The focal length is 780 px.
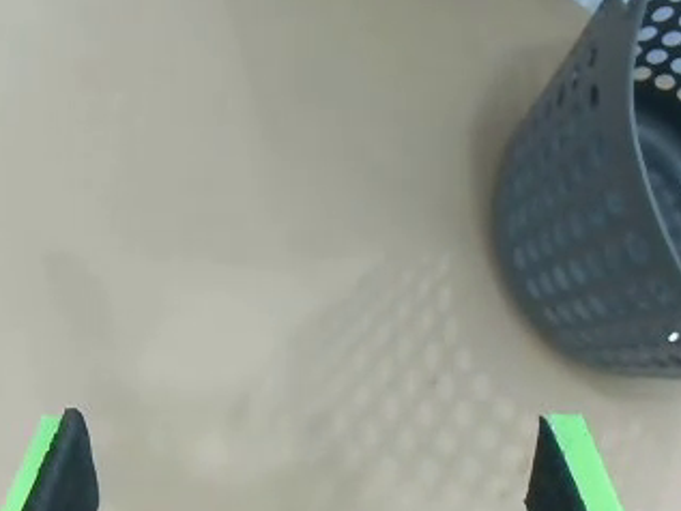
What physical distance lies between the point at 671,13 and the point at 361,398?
0.976 ft

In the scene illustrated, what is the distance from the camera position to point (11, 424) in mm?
404

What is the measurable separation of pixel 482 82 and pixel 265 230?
0.18 m

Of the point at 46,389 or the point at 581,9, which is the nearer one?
the point at 46,389

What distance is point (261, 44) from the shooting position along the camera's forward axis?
488 mm

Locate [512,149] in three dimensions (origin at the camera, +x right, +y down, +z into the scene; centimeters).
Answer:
(10.5, -6.4, 46.6)

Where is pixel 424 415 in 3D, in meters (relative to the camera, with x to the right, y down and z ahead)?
(0.050, 0.096, 0.458)

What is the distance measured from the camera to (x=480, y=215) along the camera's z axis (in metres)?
0.49

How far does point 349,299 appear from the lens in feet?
1.52

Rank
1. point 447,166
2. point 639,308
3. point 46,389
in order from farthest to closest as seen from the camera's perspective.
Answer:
point 447,166 → point 46,389 → point 639,308

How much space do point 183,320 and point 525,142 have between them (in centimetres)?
21.9

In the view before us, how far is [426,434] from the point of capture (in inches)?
17.92

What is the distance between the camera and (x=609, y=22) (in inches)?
12.77

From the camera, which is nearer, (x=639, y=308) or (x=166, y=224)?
(x=639, y=308)

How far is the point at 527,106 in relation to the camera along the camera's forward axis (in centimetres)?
52.1

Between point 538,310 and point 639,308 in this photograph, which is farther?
point 538,310

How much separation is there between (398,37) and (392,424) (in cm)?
25.3

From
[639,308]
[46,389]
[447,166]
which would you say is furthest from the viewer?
[447,166]

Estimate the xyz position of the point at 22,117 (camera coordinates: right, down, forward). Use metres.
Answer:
(-0.194, -0.083, 0.443)

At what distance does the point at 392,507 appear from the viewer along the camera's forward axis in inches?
17.37

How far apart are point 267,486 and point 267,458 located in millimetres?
16

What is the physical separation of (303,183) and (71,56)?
16.7cm

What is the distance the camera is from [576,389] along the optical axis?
48.3cm
